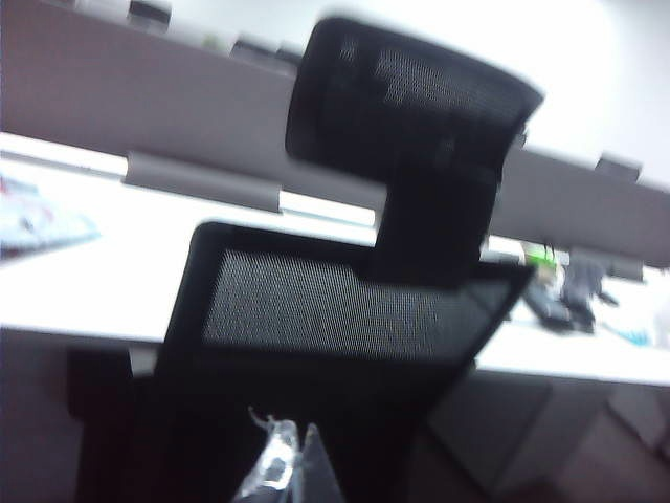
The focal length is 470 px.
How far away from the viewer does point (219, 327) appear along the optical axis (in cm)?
50.2

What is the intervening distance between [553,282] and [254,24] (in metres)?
2.160

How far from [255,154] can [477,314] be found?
78.4 cm

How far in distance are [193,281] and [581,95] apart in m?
2.829

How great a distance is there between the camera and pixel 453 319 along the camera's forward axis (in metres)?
0.625

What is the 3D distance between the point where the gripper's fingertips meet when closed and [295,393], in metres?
0.531

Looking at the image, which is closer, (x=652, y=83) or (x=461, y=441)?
(x=461, y=441)

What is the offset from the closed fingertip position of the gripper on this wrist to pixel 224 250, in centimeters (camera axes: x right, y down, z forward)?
(-10.2, -4.0, 34.8)

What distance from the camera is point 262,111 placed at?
3.831ft

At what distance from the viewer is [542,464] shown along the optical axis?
162.6 cm

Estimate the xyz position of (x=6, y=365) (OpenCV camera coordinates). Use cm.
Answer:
(-55.5, 18.5, 78.4)

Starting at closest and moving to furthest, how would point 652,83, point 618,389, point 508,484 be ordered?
point 618,389
point 508,484
point 652,83

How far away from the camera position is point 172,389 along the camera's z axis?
534 mm

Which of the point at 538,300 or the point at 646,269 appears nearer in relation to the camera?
the point at 538,300

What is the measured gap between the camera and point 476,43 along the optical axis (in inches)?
96.51

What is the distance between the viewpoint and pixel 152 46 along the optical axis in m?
1.036

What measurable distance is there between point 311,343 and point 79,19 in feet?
2.873

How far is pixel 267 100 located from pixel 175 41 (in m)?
0.233

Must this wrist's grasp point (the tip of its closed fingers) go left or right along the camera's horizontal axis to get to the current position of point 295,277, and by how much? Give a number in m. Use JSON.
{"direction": "left", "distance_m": 0.040}

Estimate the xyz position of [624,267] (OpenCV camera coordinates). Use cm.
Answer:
(102.6, 5.5, 174.8)

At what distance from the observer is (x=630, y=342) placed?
1130 millimetres

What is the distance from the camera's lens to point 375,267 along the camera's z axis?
1.537 feet

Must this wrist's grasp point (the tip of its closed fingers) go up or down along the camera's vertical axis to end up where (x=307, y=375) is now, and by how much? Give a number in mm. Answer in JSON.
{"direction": "down", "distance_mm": 115}

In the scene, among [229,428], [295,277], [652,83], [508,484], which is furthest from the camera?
[652,83]

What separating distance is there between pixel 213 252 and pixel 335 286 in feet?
0.456

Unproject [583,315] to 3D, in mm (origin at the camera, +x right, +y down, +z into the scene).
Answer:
(555, 146, 1106)
